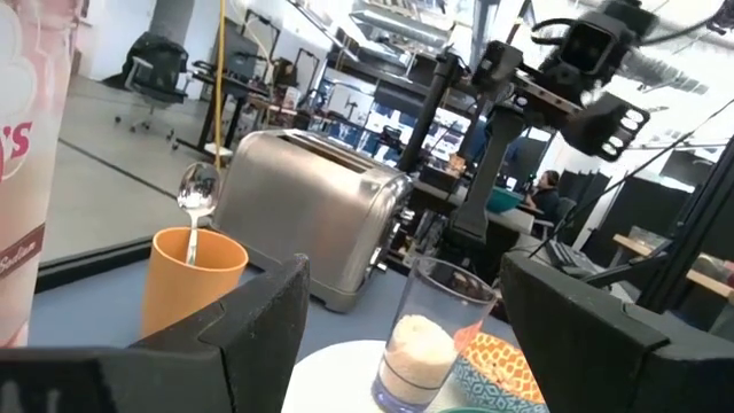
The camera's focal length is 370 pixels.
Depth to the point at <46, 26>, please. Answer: 16.0 centimetres
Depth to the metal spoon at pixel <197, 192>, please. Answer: 35.9 centimetres
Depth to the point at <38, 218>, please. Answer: 19.4 centimetres
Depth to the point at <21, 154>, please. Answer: 16.9 centimetres
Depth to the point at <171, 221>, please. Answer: 279.1 centimetres
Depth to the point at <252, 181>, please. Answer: 52.7 centimetres
